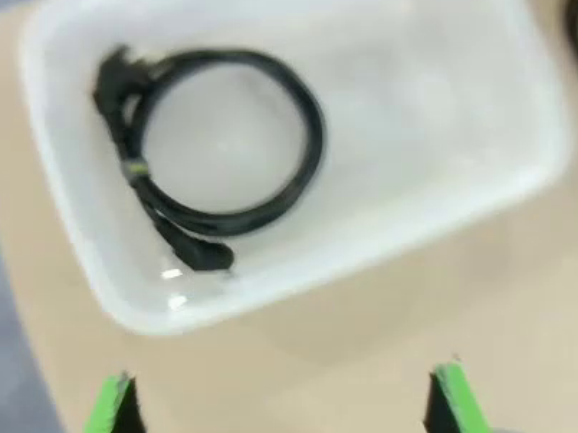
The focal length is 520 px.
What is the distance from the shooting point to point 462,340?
43.2 cm

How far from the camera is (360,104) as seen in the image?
0.414 m

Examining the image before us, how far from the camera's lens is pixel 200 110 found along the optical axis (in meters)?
0.384

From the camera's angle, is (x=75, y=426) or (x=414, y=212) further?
(x=414, y=212)

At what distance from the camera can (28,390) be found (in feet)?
3.743

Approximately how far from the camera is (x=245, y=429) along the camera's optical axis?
38.7 centimetres

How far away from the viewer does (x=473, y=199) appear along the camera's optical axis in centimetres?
32.0

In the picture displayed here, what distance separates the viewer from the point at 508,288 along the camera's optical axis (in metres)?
0.445

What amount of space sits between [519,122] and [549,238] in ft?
0.502

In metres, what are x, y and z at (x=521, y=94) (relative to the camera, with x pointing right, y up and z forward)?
(0.172, 0.093, 0.354)

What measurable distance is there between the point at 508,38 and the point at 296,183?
7.54 inches

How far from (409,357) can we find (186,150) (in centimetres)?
24.7

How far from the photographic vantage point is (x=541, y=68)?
1.096 feet

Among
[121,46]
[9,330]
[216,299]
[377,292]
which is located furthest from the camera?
[9,330]

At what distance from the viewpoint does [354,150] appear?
41.1 cm

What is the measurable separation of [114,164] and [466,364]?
0.338m

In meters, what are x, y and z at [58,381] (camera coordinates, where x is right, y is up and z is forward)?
(-0.178, -0.125, 0.359)

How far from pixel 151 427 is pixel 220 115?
24.6 cm

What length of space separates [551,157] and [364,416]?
25.3 cm

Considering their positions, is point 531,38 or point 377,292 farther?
point 377,292

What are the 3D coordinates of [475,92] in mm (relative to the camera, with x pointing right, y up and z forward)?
(151, 102, 398)

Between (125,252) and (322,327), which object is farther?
(322,327)

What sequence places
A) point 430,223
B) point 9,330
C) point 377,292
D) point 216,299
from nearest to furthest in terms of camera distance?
point 216,299
point 430,223
point 377,292
point 9,330
